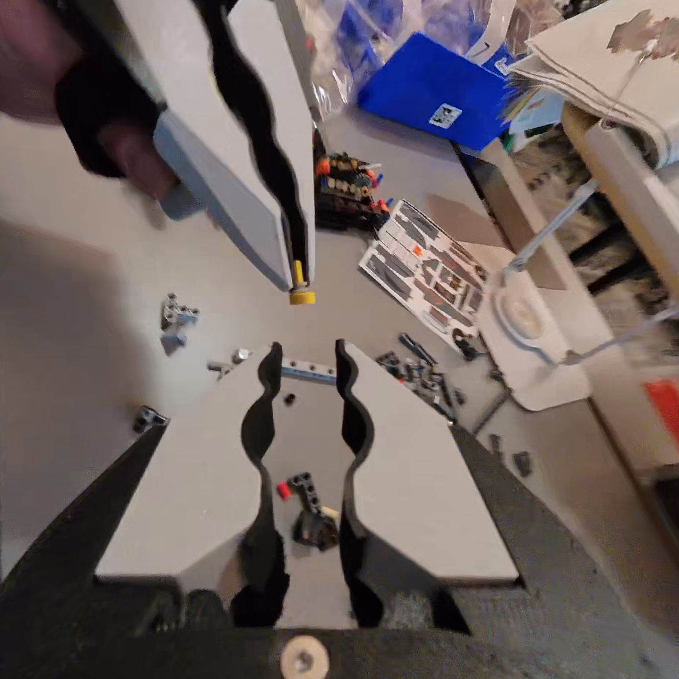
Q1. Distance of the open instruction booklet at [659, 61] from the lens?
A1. Approx. 41.3 cm.

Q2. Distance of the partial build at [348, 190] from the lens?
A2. Approx. 40.8 cm.

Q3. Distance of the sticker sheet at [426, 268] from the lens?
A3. Approx. 46.8 cm.

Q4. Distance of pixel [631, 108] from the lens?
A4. Approx. 39.1 cm.

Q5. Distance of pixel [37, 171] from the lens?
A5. Approx. 27.2 cm.

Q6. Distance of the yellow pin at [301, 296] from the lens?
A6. Approx. 15.4 cm.

